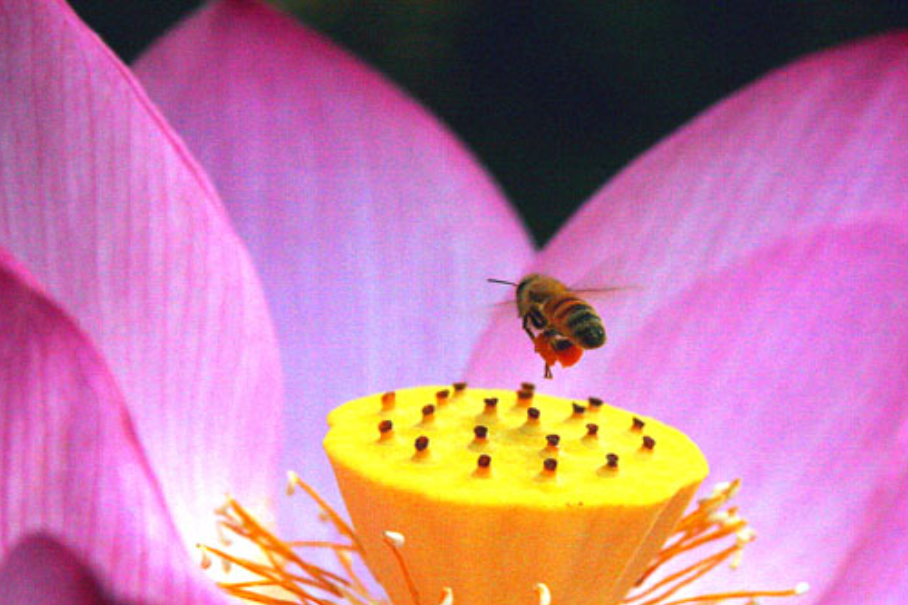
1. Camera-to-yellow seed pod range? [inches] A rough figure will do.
10 in
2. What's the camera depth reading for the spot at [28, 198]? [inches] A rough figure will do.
10 in
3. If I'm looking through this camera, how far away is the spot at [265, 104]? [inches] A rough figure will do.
12 in
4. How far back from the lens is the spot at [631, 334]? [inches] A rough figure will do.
12 in
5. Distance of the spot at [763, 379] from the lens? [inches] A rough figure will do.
12 in
